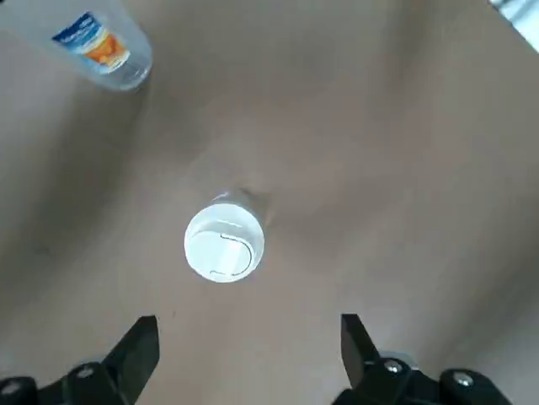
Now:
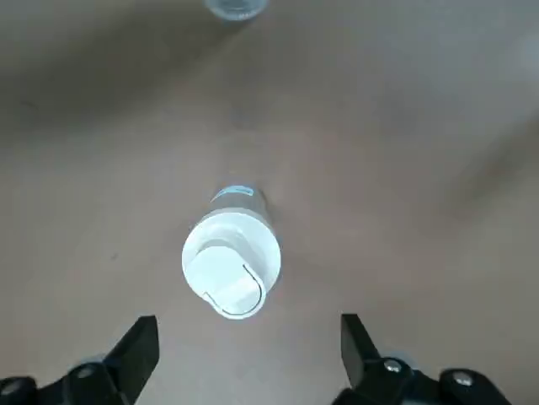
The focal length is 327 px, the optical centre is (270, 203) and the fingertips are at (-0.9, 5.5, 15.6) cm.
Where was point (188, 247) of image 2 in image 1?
[186, 243]
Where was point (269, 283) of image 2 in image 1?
[254, 240]
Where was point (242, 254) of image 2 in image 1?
[220, 230]
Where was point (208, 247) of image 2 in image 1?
[195, 235]
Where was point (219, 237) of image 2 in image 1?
[200, 229]
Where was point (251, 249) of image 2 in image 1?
[229, 225]
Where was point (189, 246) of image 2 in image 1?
[186, 243]
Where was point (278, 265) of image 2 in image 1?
[260, 226]
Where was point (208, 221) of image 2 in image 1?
[192, 222]
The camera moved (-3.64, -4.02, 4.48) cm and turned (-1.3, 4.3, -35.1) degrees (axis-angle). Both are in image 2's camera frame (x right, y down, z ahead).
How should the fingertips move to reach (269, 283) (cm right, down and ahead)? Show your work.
Match in image 1: (254, 240)
Lens distortion: small
Without the rotation = (254, 240) rotated by (1.3, -4.3, 35.1) degrees = (214, 210)
Parallax in y = 210 - 283 = -73 px
Pixels from centre = 210 - 203 = 7 px
Depth = (focal length * move down - pixels from centre * move ahead) / parallax = (327 * (-4.02) - 7 * 4.48) / (-73) = (-1314.54 - 31.36) / (-73) = -1345.9 / (-73) = 18.4 cm
Right of the camera = (x - centre x) * depth / focal length = (269 - 270) * 18.4 / 327 = -0.1 cm
Down from the camera = (y - centre y) * depth / focal length = (283 - 203) * 18.4 / 327 = 4.5 cm
Offset = (right, down, depth) - fingertips = (-0.1, 4.5, 18.4) - (-0.9, 5.5, 15.6) = (0.8, -1.0, 2.8) cm
Is that point where the fingertips would close? no
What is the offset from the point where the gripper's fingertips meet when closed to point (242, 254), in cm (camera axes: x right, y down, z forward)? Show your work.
Match in image 1: (220, 230)
Lens distortion: small
Without the rotation = (220, 230) rotated by (1.3, -4.3, 35.1) degrees = (192, 182)
Parallax in y = 182 - 254 = -72 px
Pixels from centre = 182 - 203 = -21 px
Depth = (focal length * move down - pixels from centre * move ahead) / parallax = (327 * (-4.02) - (-21) * 4.48) / (-72) = (-1314.54 - (-94.08)) / (-72) = -1220.46 / (-72) = 17.0 cm
Right of the camera = (x - centre x) * depth / focal length = (242 - 270) * 17.0 / 327 = -1.5 cm
Down from the camera = (y - centre y) * depth / focal length = (254 - 203) * 17.0 / 327 = 2.7 cm
Offset = (right, down, depth) - fingertips = (-1.5, 2.7, 17.0) - (-0.9, 5.5, 15.6) = (-0.6, -2.8, 1.4) cm
Is that point where the fingertips would close? no
